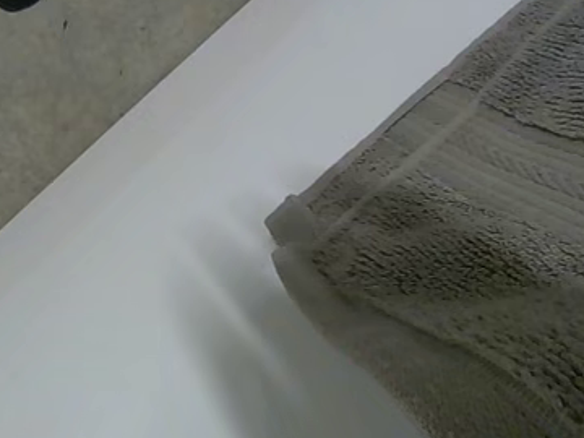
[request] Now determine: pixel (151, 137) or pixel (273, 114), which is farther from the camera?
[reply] pixel (151, 137)
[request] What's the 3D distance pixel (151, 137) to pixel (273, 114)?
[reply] 15.0 cm
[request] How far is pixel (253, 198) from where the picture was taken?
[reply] 34.4 cm
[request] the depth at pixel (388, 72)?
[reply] 35.4 cm
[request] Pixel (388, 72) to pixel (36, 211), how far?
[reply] 35.9 cm
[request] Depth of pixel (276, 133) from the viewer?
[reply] 38.2 cm
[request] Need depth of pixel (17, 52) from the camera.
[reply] 55.3 cm
